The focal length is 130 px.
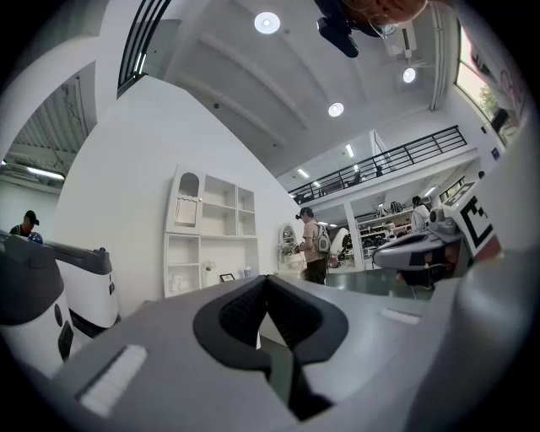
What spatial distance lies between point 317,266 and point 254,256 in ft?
2.995

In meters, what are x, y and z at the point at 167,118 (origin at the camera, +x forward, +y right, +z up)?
(1.222, -1.376, 1.296)

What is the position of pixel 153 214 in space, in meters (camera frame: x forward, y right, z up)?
(0.960, -1.084, -0.018)

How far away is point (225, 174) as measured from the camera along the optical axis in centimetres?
178.9

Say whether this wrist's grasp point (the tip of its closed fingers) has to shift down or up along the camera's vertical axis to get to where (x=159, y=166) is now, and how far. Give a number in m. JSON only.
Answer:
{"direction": "up", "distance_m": 0.556}

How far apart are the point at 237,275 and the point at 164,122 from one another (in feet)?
7.318

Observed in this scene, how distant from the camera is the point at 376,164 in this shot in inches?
160.67

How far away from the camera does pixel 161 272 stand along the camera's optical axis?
877 mm

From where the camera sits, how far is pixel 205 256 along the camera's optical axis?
49.42 inches

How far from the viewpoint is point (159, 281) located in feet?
2.747

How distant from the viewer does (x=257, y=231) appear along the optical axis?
1.589 m

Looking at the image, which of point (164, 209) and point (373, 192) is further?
point (373, 192)

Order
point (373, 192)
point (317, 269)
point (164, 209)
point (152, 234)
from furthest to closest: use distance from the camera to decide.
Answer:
point (373, 192) → point (317, 269) → point (164, 209) → point (152, 234)

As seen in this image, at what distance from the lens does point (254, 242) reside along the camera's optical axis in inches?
62.22

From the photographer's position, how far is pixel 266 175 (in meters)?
2.606

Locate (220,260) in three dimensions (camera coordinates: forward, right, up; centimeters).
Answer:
(137.1, -54.7, -55.1)

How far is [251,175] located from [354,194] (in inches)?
162.98

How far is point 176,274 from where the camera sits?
0.975 metres

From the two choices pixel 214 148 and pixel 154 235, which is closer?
pixel 154 235

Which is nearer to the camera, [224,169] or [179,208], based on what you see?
[179,208]

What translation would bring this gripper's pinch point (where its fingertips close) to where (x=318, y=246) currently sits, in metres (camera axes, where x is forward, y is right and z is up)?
(1.548, 0.692, -0.418)

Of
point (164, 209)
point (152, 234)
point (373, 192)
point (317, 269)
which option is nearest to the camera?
point (152, 234)

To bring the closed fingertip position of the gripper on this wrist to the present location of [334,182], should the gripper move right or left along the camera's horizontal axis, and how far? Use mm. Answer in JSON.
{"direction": "right", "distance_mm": 2815}

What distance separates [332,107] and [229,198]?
4966 mm

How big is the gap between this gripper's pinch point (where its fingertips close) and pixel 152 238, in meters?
1.336

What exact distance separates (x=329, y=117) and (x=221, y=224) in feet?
17.933

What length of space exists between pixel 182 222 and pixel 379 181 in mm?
5571
